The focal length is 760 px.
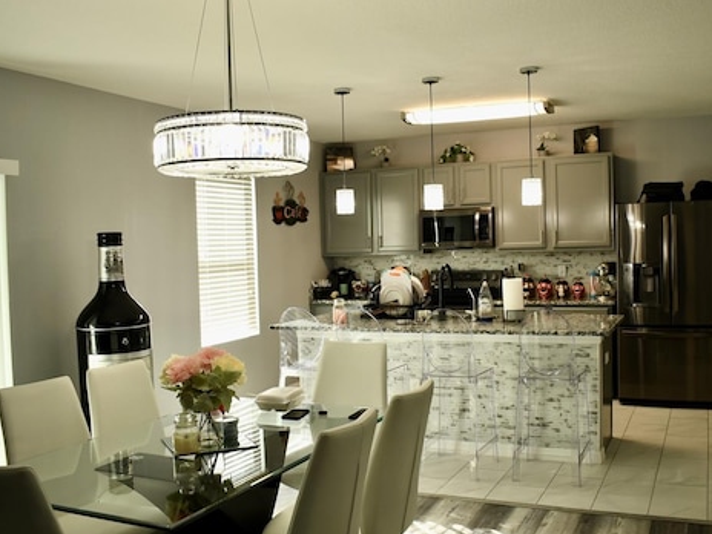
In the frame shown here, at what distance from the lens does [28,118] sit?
4.75 m

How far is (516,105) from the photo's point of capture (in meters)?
6.10

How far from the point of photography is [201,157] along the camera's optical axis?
2.69 m

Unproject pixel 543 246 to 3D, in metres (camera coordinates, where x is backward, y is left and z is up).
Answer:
(-7.34, -1.82, 0.20)

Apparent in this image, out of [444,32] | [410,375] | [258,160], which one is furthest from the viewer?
[410,375]

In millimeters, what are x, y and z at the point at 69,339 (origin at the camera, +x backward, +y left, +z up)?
(-5000, 1864, -476)

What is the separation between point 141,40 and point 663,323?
4.87 meters

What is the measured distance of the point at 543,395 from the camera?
5.14 meters

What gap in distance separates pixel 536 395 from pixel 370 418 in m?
2.97

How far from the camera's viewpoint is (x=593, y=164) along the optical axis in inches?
280

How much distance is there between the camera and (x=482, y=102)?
6198mm

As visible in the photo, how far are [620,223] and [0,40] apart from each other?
201 inches

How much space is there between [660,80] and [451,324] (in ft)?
7.58

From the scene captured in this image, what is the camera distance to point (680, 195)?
6557mm

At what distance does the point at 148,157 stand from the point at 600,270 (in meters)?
4.34

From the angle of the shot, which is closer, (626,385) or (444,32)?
(444,32)

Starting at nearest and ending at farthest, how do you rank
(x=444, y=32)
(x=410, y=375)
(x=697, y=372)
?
(x=444, y=32)
(x=410, y=375)
(x=697, y=372)

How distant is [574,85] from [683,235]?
6.09 ft

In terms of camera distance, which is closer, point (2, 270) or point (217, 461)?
point (217, 461)

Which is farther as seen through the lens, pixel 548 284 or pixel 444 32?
pixel 548 284

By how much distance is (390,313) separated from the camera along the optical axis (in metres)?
5.93

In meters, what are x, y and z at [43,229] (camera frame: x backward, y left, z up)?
(-4.82, 1.96, 0.24)

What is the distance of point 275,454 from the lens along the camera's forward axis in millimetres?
2886
